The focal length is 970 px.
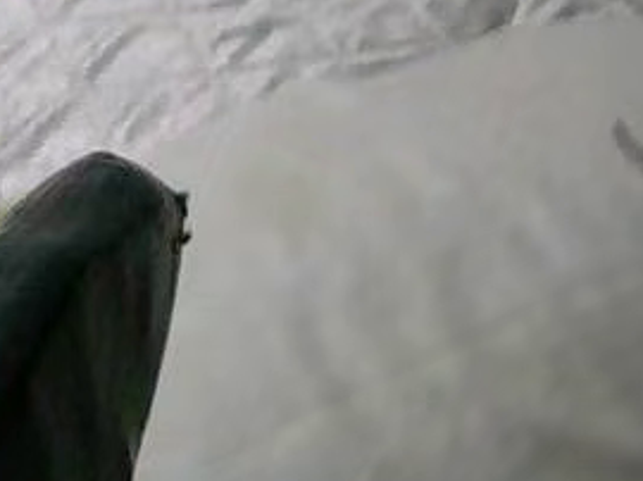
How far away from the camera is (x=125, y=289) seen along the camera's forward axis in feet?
0.285

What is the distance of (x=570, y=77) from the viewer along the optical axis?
0.433 meters

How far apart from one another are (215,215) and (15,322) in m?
0.286

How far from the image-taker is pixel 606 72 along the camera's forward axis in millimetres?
440

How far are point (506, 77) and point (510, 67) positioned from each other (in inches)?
0.47

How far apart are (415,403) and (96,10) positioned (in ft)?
1.872

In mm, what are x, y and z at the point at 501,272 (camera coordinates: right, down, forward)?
(62, 11, 330)

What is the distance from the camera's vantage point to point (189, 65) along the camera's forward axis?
0.726m

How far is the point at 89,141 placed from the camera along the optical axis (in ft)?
2.142

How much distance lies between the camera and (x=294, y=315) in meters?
0.315

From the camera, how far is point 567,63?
0.449 meters

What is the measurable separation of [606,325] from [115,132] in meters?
0.424

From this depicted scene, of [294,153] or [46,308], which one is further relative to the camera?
[294,153]

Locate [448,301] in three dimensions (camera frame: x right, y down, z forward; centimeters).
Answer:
(4.3, 2.0, 32.1)

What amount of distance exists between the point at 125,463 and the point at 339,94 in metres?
0.359

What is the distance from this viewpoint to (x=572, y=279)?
33.0 centimetres

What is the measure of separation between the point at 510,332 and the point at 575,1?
608 millimetres

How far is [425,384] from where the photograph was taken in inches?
11.77

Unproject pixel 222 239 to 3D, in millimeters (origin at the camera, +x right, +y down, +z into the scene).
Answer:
(-33, 0, 344)
